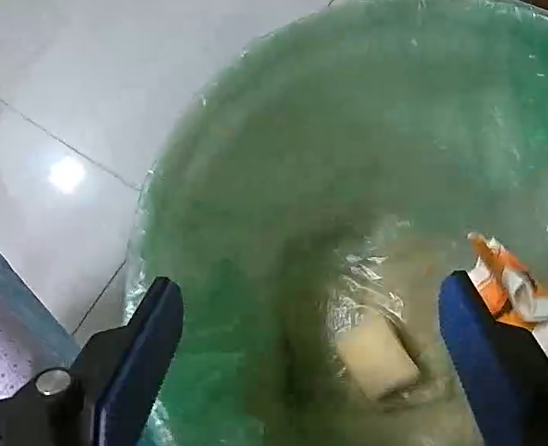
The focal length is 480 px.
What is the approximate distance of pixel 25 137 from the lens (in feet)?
4.03

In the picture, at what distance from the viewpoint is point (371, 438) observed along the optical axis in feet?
0.74

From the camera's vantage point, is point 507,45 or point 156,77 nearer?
point 507,45

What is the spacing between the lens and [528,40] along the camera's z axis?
0.20 metres

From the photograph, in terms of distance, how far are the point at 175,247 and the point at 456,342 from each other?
4.56 inches

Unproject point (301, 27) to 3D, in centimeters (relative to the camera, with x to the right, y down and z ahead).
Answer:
(1.2, -8.8, 20.6)

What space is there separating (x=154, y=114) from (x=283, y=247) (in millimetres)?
1010

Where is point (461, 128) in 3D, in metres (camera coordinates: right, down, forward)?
(0.109, -0.053, 0.261)

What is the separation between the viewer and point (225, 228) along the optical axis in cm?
22.6

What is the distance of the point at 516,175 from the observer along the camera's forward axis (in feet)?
0.85

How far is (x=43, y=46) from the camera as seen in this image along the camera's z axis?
4.610 feet

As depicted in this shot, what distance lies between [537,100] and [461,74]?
4.4 centimetres

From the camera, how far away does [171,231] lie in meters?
0.18

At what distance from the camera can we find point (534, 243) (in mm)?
254

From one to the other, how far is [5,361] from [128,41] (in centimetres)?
138.4

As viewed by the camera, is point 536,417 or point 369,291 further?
point 369,291

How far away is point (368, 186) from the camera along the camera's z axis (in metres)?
0.29

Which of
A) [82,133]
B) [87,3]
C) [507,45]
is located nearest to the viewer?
[507,45]

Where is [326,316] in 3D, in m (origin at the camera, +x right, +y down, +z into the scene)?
(0.030, 0.054, 0.276)

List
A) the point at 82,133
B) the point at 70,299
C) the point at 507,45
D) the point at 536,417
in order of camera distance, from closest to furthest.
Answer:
the point at 536,417, the point at 507,45, the point at 70,299, the point at 82,133

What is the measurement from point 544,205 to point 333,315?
0.14 meters

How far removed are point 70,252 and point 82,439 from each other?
3.514 feet

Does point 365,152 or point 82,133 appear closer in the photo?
point 365,152
